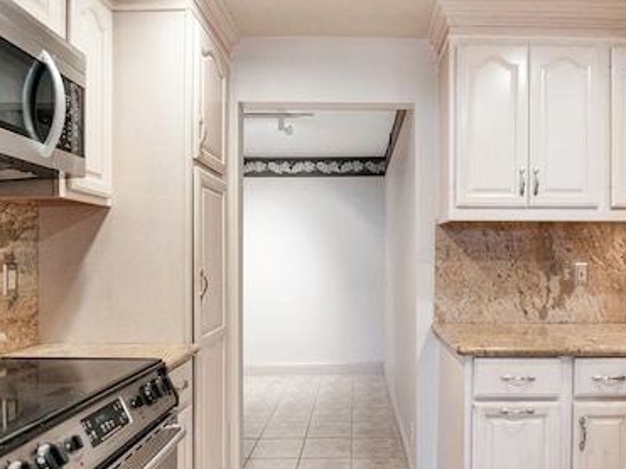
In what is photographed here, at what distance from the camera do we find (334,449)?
11.0 feet

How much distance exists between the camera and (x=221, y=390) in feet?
8.32

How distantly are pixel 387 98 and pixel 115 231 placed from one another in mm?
1477

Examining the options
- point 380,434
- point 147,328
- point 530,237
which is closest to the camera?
point 147,328

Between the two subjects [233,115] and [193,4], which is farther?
[233,115]

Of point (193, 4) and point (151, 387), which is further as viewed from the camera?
point (193, 4)

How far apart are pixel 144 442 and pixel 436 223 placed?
1.71 meters

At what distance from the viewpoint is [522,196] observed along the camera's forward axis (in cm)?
228

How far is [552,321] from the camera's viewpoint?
2.50 metres

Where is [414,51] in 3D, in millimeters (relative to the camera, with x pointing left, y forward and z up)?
(-546, 2742, 956)

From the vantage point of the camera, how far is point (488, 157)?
2.31 meters

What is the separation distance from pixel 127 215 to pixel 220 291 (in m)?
0.57

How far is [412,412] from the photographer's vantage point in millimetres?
2780

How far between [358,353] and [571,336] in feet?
12.1

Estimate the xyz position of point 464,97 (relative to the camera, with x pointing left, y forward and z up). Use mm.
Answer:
(-704, 2339, 627)

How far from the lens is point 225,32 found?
8.65 feet

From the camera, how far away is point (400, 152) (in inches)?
148

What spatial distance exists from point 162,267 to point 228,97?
1.06m

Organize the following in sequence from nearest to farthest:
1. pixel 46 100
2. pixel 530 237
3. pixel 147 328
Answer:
pixel 46 100, pixel 147 328, pixel 530 237

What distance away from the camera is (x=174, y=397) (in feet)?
5.90

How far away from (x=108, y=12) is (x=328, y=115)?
2.15 meters

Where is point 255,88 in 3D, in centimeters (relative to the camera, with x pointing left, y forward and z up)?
(28, 281, 75)

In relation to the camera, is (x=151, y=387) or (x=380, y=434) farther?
(x=380, y=434)
